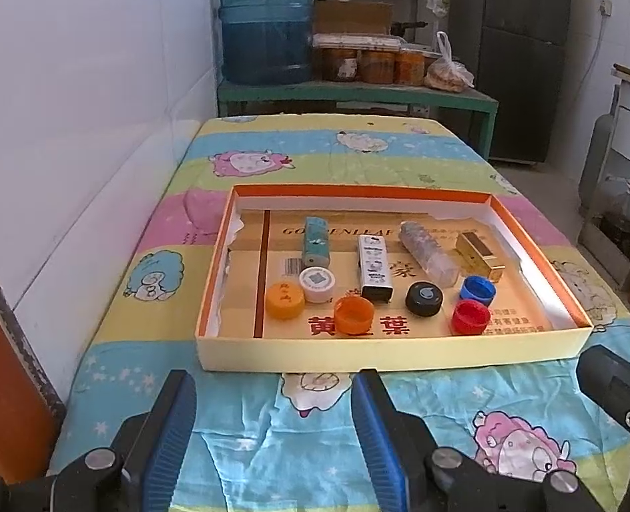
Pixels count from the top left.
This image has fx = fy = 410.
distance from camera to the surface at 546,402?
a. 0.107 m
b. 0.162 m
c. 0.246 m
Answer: c. 0.246 m
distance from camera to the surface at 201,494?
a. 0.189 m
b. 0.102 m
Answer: a. 0.189 m
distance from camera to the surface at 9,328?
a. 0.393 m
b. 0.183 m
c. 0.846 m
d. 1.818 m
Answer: b. 0.183 m
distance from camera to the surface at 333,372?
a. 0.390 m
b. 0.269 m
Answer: b. 0.269 m
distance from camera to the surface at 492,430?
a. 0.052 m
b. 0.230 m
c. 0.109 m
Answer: b. 0.230 m
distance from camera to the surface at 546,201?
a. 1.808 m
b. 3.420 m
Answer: a. 1.808 m
